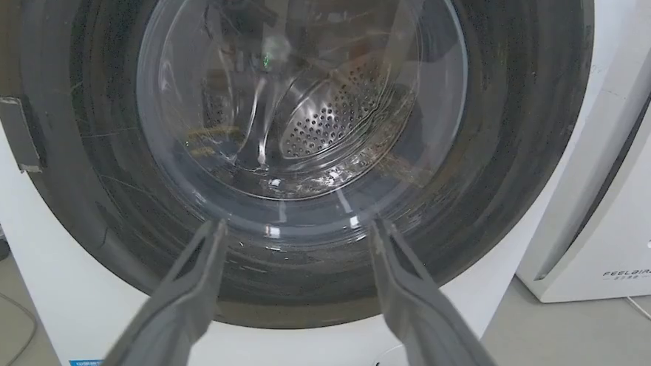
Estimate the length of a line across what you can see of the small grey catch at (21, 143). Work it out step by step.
Actual span ≈ 6.2 cm
Endpoints: (6, 96), (30, 172)
Span in pixels = √((30 − 6)² + (172 − 96)²) = 80 px
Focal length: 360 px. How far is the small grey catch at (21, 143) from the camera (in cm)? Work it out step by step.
Depth = focal length × actual span ÷ span in pixels = 360 × 6.2 ÷ 80 = 27.9 cm
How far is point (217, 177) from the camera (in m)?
0.40
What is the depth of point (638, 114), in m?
0.59
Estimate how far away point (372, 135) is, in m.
0.41
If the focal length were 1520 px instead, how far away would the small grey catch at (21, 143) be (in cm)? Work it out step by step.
Depth = focal length × actual span ÷ span in pixels = 1520 × 6.2 ÷ 80 = 117.8 cm
